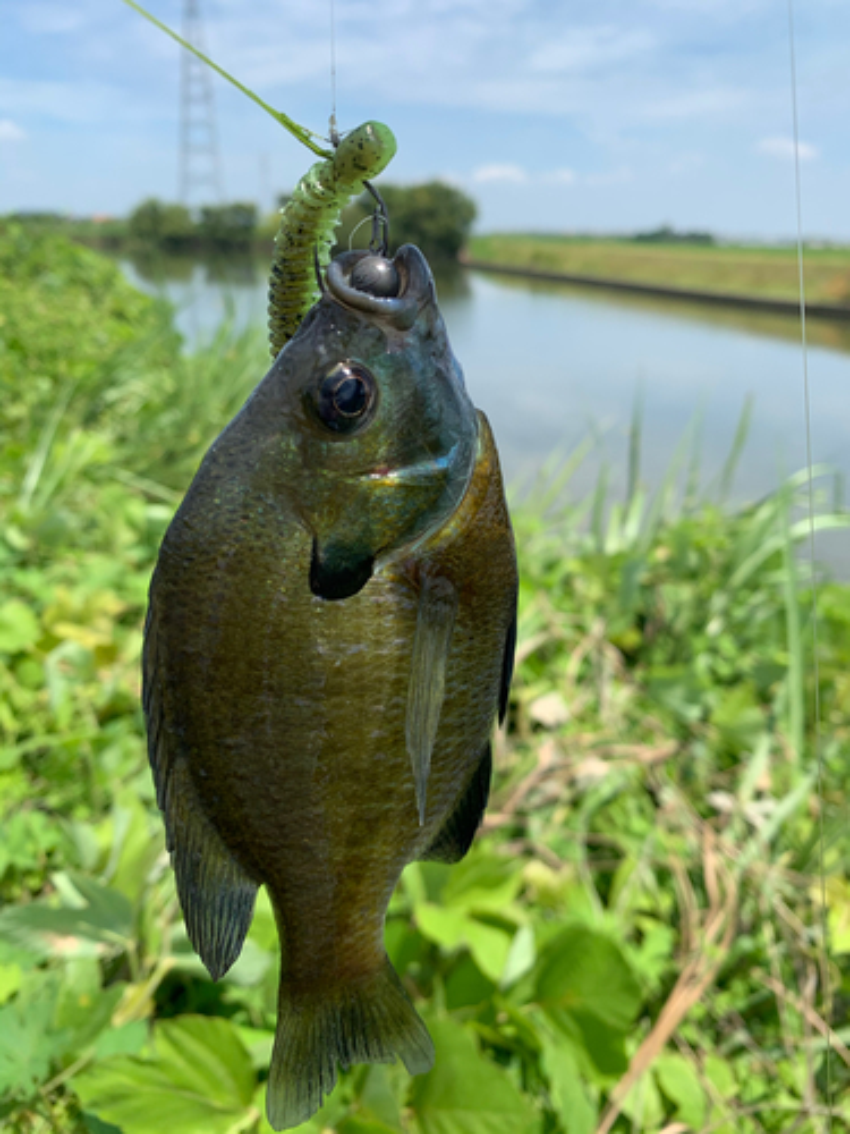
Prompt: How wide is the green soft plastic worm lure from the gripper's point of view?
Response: 10 millimetres.

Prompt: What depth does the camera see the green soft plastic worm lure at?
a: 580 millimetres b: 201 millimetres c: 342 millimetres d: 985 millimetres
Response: b

